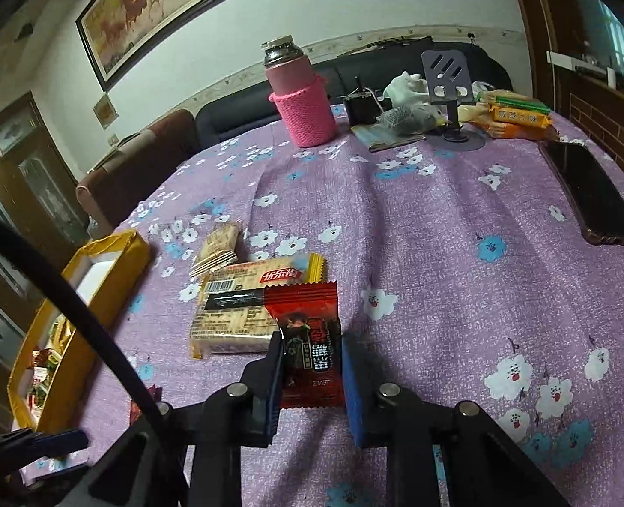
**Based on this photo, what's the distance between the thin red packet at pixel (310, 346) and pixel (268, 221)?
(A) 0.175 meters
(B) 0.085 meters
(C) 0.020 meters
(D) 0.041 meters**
A

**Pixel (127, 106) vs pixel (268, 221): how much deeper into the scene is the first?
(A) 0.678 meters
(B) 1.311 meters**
B

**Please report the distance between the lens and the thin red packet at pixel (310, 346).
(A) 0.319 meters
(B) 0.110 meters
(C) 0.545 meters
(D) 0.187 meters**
B

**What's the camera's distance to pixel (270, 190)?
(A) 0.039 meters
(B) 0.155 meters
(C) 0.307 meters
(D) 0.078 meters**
C

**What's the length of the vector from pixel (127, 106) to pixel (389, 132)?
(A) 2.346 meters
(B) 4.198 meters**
A

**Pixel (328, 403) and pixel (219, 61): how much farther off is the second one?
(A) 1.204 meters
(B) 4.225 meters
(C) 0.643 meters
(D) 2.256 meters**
A

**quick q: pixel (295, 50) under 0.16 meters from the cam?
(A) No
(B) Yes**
A

